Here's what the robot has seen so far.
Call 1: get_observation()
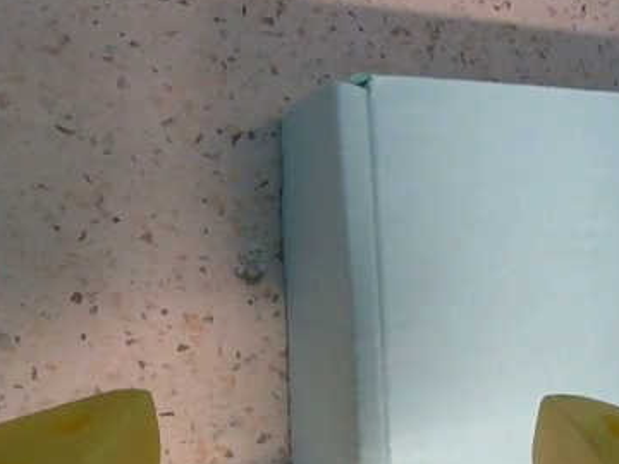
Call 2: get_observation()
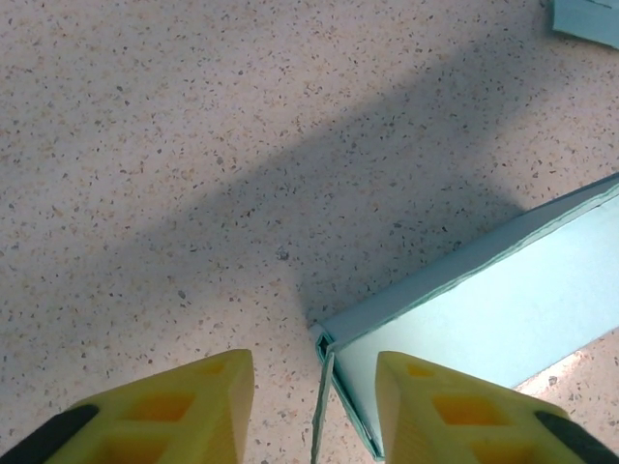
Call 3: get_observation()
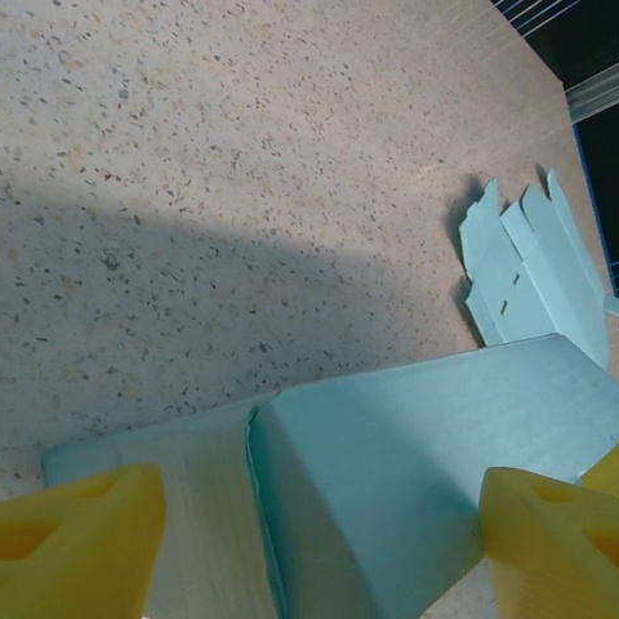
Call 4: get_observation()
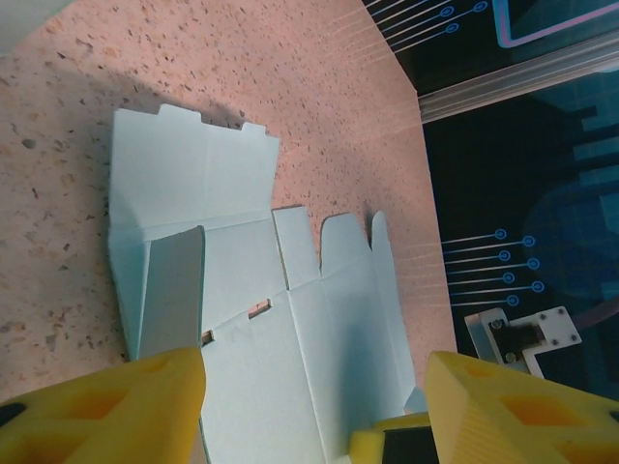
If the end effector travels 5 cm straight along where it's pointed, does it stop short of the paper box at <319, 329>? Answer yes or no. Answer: yes
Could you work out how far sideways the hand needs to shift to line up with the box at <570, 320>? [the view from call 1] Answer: Best guess: 5.0 cm to the right.
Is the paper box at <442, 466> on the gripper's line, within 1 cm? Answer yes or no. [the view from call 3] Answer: no
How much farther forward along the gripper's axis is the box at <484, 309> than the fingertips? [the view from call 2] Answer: About 3.0 cm along the axis.
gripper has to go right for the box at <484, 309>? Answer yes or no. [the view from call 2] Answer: yes
